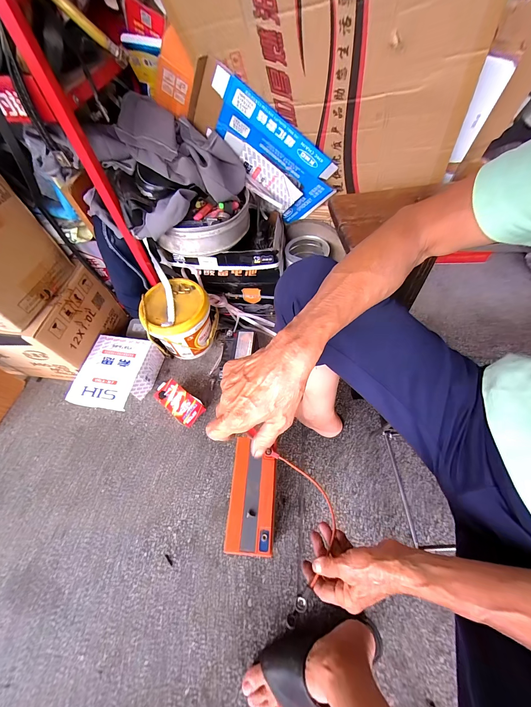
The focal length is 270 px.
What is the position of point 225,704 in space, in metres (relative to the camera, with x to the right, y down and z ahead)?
(-0.066, 0.583, 0.444)

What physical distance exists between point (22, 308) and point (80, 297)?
0.13 metres

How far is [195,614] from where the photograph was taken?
50.4 cm

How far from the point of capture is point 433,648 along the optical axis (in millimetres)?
465

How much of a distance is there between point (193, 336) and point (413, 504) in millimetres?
646

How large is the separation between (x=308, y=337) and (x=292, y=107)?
0.49 meters

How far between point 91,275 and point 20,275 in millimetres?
165

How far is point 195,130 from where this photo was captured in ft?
1.87

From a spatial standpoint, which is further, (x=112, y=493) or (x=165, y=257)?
(x=165, y=257)

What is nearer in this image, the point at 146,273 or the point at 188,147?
the point at 188,147

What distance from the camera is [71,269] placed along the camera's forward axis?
2.102 feet

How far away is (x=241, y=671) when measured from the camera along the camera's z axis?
462 mm

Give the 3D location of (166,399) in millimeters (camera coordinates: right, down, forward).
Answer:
(-247, 114, 663)

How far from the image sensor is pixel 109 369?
2.224 ft

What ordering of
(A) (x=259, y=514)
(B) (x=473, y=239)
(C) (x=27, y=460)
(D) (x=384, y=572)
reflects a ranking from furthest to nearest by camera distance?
(C) (x=27, y=460)
(A) (x=259, y=514)
(D) (x=384, y=572)
(B) (x=473, y=239)

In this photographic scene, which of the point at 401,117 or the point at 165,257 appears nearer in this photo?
the point at 401,117

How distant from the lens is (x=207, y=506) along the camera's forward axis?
59.6 centimetres

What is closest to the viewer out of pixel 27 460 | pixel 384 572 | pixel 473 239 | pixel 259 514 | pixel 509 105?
pixel 473 239

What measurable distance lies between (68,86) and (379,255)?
56.5cm

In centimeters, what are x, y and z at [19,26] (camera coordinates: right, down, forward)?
(-30.9, -41.3, 33.6)

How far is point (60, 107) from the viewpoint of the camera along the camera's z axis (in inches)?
15.89

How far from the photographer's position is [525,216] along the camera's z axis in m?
0.21

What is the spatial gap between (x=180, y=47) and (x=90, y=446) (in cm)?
83.2
